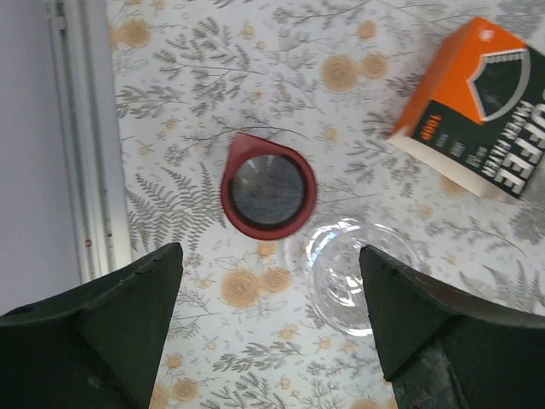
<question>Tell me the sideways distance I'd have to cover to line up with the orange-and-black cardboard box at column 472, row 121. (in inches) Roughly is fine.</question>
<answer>Right: 7 in.</answer>
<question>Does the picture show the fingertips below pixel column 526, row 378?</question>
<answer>No.</answer>
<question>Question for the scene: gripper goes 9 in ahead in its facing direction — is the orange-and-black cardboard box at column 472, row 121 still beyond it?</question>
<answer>No.</answer>
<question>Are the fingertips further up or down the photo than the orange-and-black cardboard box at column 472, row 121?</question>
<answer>Down.</answer>
